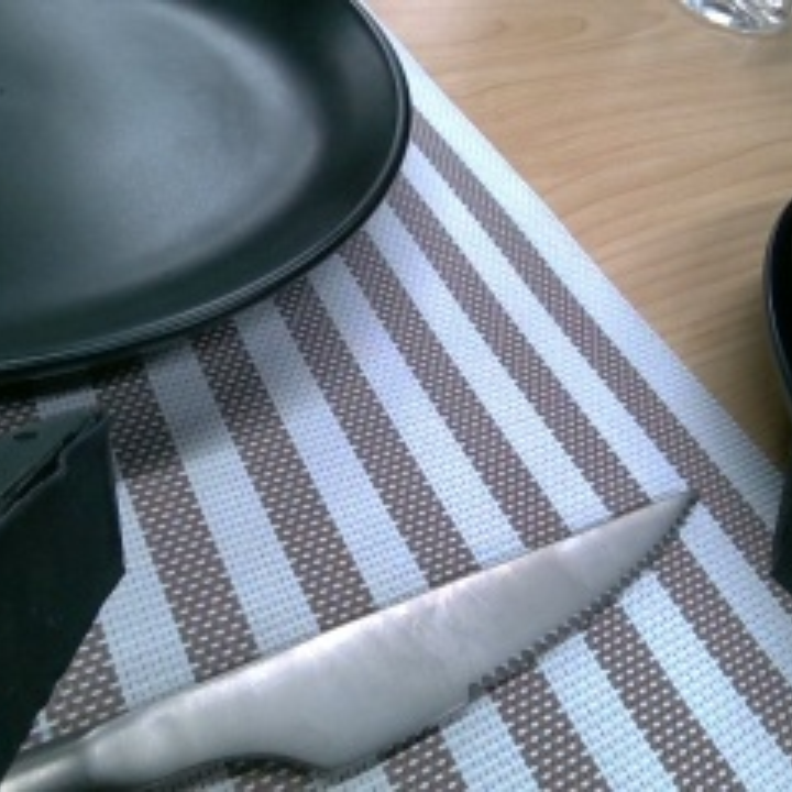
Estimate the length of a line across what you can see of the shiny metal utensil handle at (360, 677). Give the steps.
True size ≈ 2.1 cm
Edges: (340, 627), (388, 746)
Size in pixels = √((388 - 340)² + (746 - 627)²) = 128 px
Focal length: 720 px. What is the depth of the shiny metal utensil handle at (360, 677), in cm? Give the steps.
Distance from the camera = focal length × true size / size in pixels = 720 × 2.1 / 128 = 11.8 cm
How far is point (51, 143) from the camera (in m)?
0.184
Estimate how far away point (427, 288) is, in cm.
18.7
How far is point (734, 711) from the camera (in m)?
0.133
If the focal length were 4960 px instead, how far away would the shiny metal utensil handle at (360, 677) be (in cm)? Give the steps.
Distance from the camera = focal length × true size / size in pixels = 4960 × 2.1 / 128 = 81.4 cm
